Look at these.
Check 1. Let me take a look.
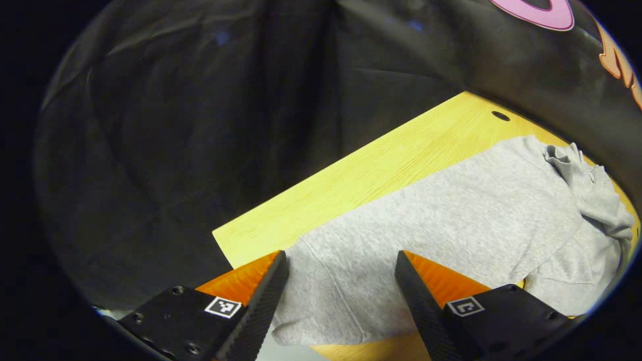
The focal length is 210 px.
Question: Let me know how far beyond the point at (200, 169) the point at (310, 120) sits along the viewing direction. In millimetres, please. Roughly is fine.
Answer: 213 mm

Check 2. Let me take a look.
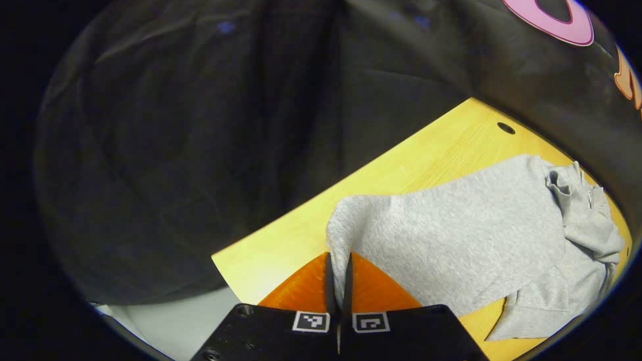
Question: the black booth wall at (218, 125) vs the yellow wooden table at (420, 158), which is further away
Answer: the black booth wall

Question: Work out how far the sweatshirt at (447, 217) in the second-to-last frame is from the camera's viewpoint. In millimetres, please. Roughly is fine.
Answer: 176 mm

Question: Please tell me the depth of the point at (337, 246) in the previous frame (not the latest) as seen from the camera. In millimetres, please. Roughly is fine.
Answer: 164 mm

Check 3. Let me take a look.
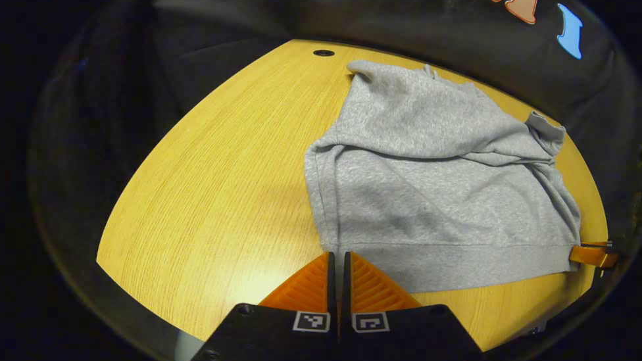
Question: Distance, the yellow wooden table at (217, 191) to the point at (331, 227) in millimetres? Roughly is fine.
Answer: 124 mm

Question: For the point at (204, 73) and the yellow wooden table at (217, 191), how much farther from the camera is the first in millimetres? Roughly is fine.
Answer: 301 mm

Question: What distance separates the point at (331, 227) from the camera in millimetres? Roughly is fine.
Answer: 170 mm

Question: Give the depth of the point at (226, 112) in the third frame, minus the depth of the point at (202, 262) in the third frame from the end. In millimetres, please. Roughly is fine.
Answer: -250 mm

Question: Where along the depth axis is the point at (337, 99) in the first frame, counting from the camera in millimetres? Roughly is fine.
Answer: 671 mm

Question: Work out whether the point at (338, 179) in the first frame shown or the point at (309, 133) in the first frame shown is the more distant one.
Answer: the point at (309, 133) in the first frame shown

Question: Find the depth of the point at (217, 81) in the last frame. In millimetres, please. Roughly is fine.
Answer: 545 mm

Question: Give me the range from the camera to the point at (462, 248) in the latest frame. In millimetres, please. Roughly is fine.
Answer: 154 mm

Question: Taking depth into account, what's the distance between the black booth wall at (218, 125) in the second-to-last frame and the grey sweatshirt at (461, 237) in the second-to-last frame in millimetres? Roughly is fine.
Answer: 450 mm

